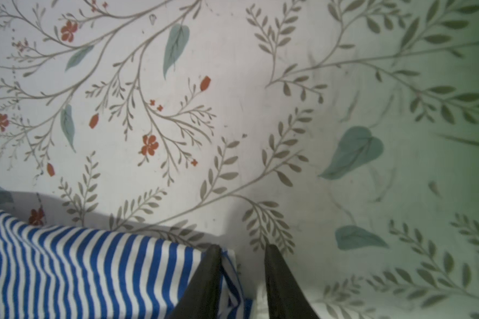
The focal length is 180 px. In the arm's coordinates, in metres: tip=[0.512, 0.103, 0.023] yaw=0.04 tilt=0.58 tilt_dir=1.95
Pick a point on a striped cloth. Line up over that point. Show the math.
Striped cloth: at (83, 261)
Spot straight below the gripper: (246, 251)
Error right in the picture ≈ -0.103 m
Error up in the picture ≈ -0.012 m
Picture right, in the arm's axes = (cos(yaw), sin(yaw)) = (cos(0.04), sin(0.04)) = (0.999, 0.040)
Picture up, in the arm's axes = (-sin(yaw), cos(yaw)) = (-0.040, 0.999)
Move = error right · picture right + error up · picture up = -0.103 · (0.999, 0.040) + (-0.012) · (-0.040, 0.999) = (-0.102, -0.016) m
Target = tip + move = (0.512, 0.103) + (-0.102, -0.016) = (0.410, 0.087) m
Distance to move = √((-0.102)² + (-0.016)²) = 0.103 m
Lined up before moving (within 0.02 m)? 0.103 ≥ 0.02, so no
